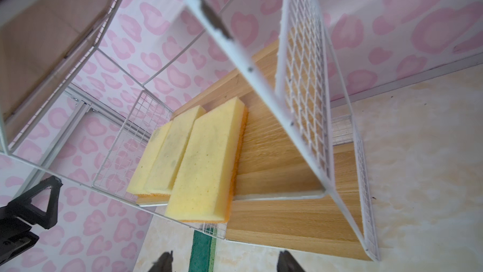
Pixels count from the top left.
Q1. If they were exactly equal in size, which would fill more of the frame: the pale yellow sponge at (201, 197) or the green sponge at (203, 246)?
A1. the pale yellow sponge

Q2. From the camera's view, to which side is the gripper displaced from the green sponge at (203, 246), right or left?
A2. right

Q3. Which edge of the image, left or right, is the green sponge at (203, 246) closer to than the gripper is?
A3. left

